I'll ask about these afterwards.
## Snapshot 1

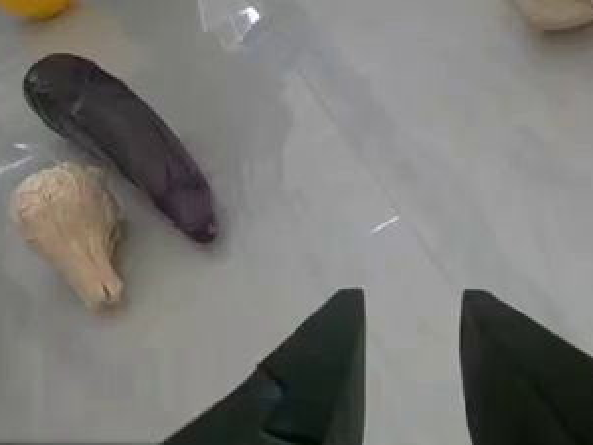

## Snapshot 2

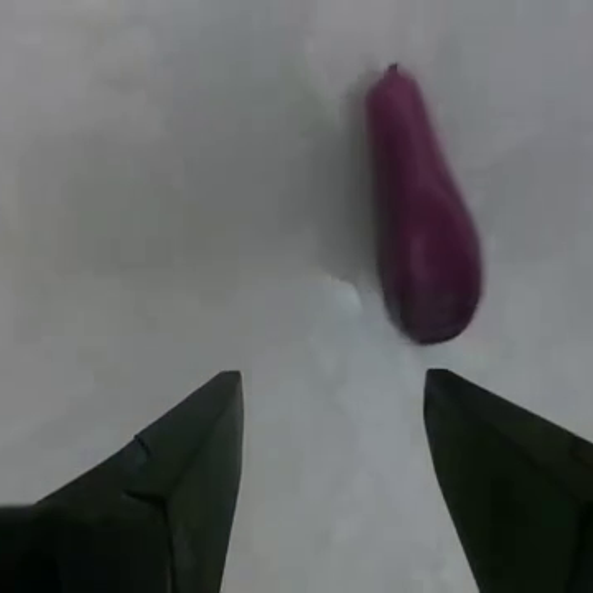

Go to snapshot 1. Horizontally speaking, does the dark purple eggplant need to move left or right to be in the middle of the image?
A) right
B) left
A
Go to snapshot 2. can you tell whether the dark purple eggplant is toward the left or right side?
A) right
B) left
A
